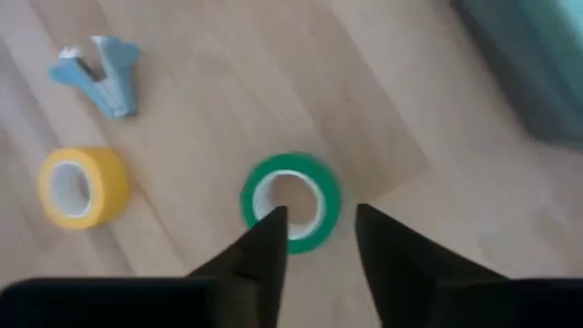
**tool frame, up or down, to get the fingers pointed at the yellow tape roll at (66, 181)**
down

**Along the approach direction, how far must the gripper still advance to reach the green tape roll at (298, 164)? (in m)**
0.069 m

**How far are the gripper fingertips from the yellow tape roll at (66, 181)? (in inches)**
8.9 in

